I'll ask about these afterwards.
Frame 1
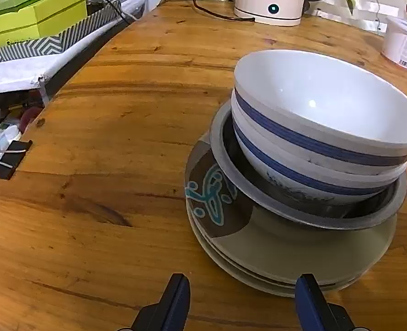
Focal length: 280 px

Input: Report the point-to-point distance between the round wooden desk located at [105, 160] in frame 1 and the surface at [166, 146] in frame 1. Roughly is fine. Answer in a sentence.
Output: The round wooden desk located at [105, 160] in frame 1 and the surface at [166, 146] in frame 1 sit about 6 centimetres from each other.
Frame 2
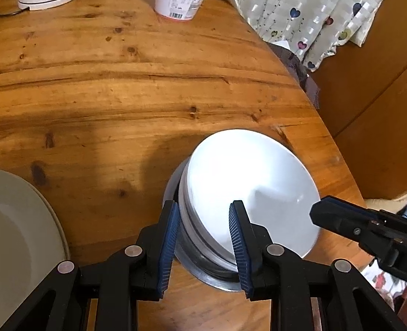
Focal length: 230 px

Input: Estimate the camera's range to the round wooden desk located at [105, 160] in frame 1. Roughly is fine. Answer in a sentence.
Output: Relative to the camera, the round wooden desk located at [105, 160] in frame 1 sits at a depth of 24 centimetres.
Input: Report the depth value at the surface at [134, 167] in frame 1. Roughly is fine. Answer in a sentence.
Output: By my estimate, the surface at [134, 167] in frame 1 is 23 centimetres from the camera.
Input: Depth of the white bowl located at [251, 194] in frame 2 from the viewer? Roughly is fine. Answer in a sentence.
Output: The white bowl located at [251, 194] in frame 2 has a depth from the camera of 19 centimetres.
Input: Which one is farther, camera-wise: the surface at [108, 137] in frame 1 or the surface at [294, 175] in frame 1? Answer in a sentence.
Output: As for the surface at [108, 137] in frame 1 and the surface at [294, 175] in frame 1, the farther away is the surface at [108, 137] in frame 1.
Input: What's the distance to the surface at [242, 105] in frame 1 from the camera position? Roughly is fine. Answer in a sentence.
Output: The surface at [242, 105] in frame 1 appears at a camera distance of 13 centimetres.
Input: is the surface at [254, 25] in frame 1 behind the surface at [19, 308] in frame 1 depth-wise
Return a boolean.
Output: True
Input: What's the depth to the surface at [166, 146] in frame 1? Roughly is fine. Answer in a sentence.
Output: The surface at [166, 146] in frame 1 has a depth from the camera of 25 centimetres.
